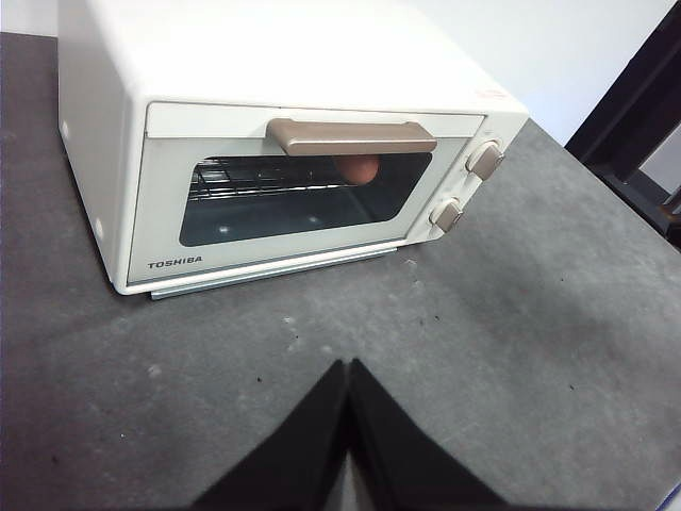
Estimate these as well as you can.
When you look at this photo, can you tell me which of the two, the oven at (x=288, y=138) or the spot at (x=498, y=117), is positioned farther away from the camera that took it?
The spot at (x=498, y=117)
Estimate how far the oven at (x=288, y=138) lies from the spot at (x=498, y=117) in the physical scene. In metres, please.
0.231 m
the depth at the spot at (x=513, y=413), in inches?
18.8 in
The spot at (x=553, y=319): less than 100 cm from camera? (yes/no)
Yes
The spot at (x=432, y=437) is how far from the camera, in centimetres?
42.4 cm
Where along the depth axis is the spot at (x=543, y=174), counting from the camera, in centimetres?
90.1 cm
